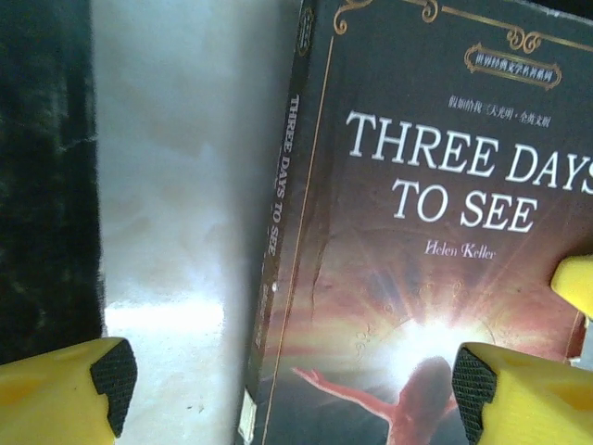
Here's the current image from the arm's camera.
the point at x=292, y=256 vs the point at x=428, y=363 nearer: point at x=292, y=256
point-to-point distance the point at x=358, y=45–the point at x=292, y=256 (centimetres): 6.9
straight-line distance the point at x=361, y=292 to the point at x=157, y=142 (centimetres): 8.7
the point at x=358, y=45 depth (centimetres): 11.0
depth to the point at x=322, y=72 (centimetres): 11.0
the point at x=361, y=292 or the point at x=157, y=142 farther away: point at x=361, y=292
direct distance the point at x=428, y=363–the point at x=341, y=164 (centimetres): 9.5
